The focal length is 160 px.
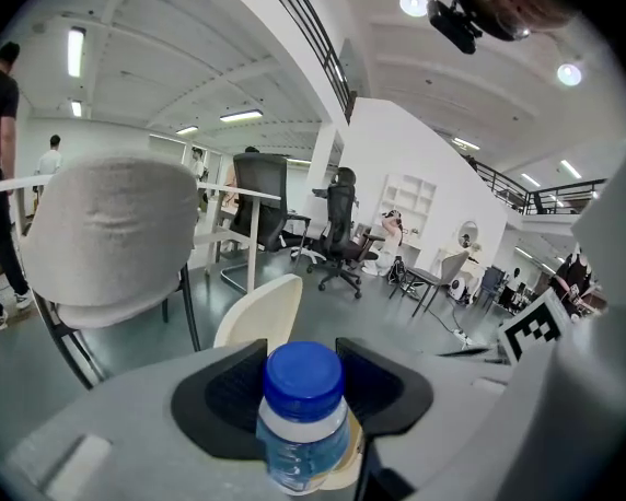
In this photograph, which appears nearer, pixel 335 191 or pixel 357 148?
pixel 335 191

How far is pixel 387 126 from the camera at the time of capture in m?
3.038

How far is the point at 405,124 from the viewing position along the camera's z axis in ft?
9.468

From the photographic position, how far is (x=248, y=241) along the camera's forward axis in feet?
3.289

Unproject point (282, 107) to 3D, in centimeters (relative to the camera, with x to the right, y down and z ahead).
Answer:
(-55.9, -291.8, 275.1)

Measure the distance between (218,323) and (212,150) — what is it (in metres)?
6.270

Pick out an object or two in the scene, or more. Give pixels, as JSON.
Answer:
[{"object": "lid", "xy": [303, 381]}, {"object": "bottle", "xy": [300, 421]}]

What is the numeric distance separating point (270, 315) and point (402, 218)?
357.7 cm

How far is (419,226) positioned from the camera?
307.9 centimetres

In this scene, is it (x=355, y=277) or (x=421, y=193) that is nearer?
(x=355, y=277)

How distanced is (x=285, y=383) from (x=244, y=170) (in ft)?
3.984

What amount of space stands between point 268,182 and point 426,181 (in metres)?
3.330

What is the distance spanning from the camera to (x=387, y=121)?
3019 mm

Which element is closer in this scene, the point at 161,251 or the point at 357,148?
the point at 161,251

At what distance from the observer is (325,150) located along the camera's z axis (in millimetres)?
2798

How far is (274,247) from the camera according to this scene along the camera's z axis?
1.093 meters

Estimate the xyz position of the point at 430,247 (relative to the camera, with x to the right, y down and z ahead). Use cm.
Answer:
(240.9, -7.7, 303.4)

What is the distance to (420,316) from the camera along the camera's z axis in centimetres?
156.8
